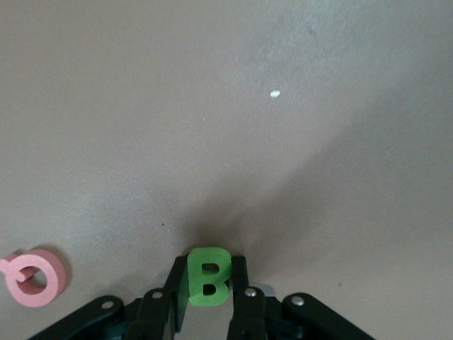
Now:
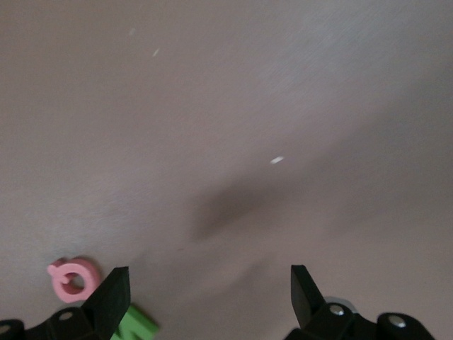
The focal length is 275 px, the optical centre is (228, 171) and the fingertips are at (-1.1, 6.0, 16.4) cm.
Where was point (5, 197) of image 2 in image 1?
out of view
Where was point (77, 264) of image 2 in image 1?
[35, 255]
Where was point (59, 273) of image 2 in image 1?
[12, 269]
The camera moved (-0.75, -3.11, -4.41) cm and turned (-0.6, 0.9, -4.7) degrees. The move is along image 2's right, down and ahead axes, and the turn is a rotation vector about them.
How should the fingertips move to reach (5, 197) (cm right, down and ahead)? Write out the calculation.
In image 1: out of view, so can't triangulate
Estimated depth ≈ 20.8 cm
Right of the camera ≈ -17.1 cm
Down from the camera ≈ 2.0 cm
Offset = (right, down, depth) - fingertips = (-17.1, 2.0, 20.8) - (-1.1, 6.0, 16.4) = (-16.0, -4.0, 4.4) cm
Would closing now pinch that exact spot? no
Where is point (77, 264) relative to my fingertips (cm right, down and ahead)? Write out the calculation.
In image 1: (35, 255)
Lens distortion: small
With the camera's turn undone = (35, 255) rotated by (0.6, -0.9, 4.7) degrees = (23, 236)
Shift in x = 23 - 77 = -54 px
Pixels from centre = 23 - 228 = -205 px
Depth = (focal length * move right - pixels from centre * move ahead) / shift = (275 * (-0.75) - (-205) * (-4.41)) / (-54) = (-206.25 - 904.05) / (-54) = -1110.3 / (-54) = 20.6 cm
Right of the camera ≈ -11.4 cm
Down from the camera ≈ 7.1 cm
Offset = (right, down, depth) - fingertips = (-11.4, 7.1, 20.6) - (-1.1, 6.0, 16.4) = (-10.3, 1.1, 4.2) cm
Would closing now pinch that exact spot? no
